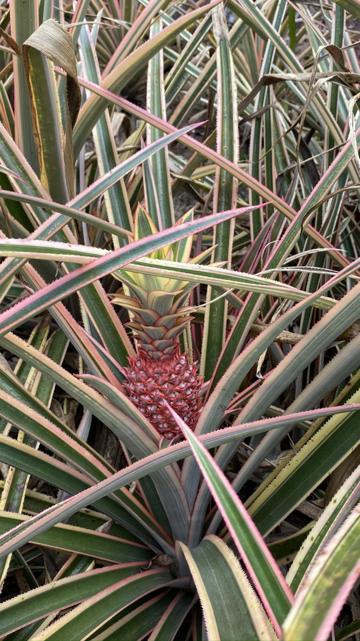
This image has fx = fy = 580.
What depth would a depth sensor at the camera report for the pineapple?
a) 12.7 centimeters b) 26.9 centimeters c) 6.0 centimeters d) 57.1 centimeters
d)
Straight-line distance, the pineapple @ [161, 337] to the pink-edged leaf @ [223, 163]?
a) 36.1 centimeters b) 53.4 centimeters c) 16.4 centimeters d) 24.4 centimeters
d)
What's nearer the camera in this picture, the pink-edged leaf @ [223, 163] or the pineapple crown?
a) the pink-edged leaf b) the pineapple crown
b)
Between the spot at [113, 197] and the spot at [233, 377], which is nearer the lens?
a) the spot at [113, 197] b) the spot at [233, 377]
b)
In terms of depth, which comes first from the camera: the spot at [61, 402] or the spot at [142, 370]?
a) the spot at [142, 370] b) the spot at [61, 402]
a)
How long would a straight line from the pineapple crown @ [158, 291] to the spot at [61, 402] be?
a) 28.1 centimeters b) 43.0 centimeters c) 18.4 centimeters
b)
